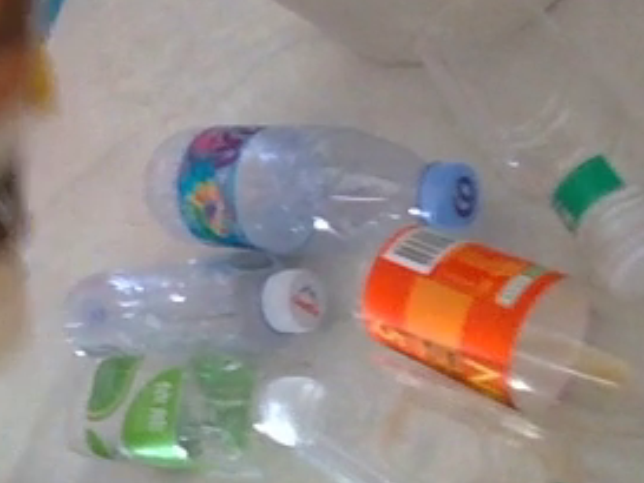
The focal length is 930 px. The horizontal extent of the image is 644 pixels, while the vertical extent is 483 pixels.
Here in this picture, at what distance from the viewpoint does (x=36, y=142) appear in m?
0.777

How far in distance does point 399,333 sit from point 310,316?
0.086 m

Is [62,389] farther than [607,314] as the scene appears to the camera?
Yes

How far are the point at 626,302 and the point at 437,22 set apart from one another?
0.555ft

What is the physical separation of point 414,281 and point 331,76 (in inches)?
8.10

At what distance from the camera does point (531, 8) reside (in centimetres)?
48.1

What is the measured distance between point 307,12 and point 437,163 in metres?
0.115

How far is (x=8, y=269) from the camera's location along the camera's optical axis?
0.194 meters

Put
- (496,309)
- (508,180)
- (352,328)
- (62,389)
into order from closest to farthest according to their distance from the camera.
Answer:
(496,309), (508,180), (352,328), (62,389)

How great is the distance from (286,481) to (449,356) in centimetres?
13.9

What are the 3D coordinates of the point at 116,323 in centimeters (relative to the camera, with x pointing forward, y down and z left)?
(54.4, 4.9, 12.1)

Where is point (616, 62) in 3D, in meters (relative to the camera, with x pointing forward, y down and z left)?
(0.451, -0.085, -0.137)

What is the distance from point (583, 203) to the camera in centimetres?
38.6

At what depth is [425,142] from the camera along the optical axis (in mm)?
507

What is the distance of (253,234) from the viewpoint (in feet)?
1.627

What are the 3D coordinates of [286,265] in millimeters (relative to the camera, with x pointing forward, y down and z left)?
(504, 12, 20)

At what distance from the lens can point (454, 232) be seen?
1.458ft

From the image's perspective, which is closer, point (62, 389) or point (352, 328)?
point (352, 328)

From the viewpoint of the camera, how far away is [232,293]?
49.3cm

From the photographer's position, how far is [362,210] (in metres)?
0.471

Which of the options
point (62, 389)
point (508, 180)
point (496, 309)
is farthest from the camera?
point (62, 389)

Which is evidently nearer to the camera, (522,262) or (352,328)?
(522,262)
